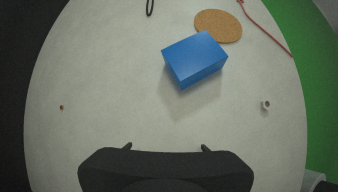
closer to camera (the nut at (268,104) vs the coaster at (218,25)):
The nut.
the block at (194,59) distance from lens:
5.9 inches.
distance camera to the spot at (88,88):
8.1 inches.
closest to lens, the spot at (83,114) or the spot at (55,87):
The spot at (83,114).
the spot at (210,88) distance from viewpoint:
6.9 inches.
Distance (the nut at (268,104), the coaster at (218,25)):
6.4 inches.
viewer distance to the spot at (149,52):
8.0 inches.
